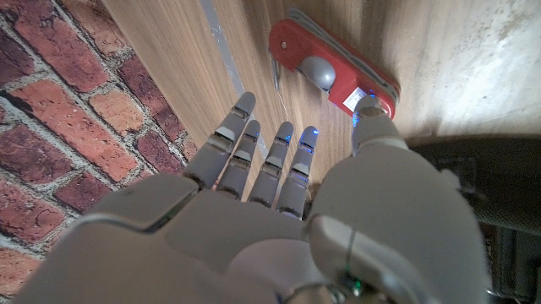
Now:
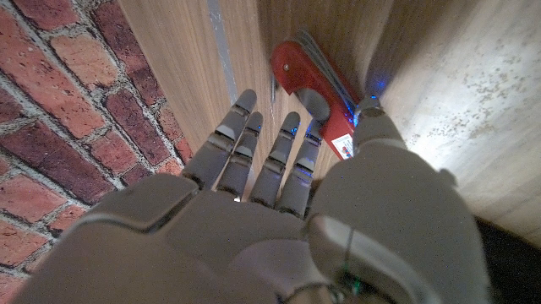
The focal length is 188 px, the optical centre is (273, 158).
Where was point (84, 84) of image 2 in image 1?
[118, 132]
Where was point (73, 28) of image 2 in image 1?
[105, 86]
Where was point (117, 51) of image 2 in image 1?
[141, 97]
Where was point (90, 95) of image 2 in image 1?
[123, 140]
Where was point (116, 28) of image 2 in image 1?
[138, 78]
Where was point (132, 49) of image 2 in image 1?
[153, 93]
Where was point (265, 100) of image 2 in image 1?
[274, 94]
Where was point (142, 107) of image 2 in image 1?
[167, 144]
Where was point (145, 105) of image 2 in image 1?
[170, 141]
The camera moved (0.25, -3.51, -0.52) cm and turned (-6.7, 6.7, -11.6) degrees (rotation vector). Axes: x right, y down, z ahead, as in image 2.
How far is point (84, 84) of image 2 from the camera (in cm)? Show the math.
Same point in image 1: (118, 132)
Lens distortion: small, but non-square pixels can throw off triangulation
Depth by eye ~ 33.6 cm
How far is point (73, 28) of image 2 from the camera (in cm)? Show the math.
Same point in image 1: (105, 86)
Lens distortion: small, but non-square pixels can throw off triangulation
Depth by eye ~ 29.6 cm
